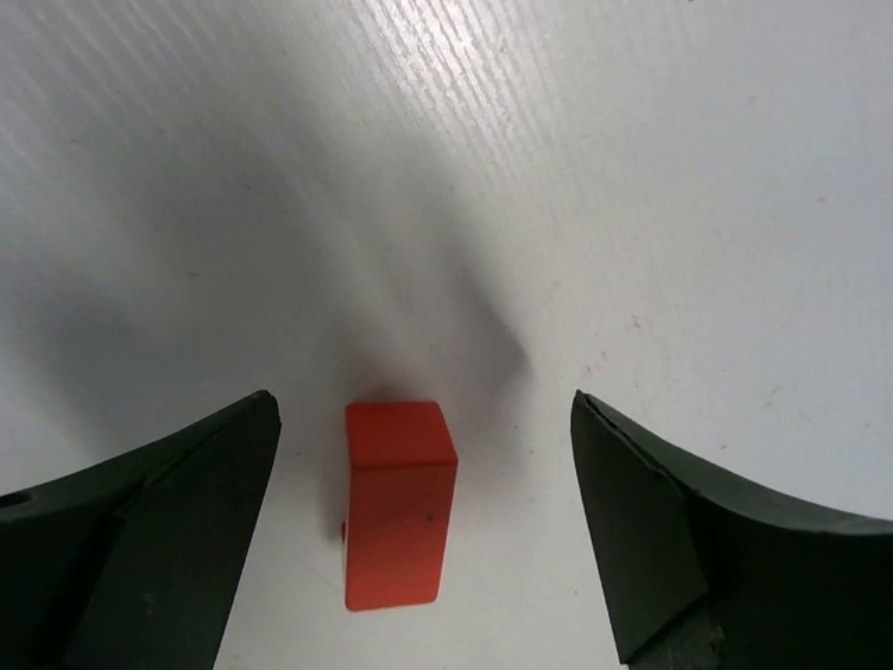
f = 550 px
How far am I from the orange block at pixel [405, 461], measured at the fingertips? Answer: About 1.6 cm.
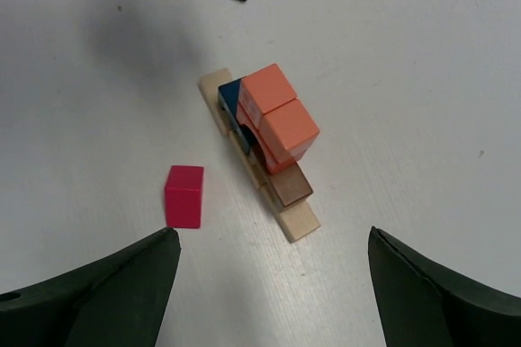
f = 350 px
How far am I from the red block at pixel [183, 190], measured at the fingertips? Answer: About 16.5 cm.
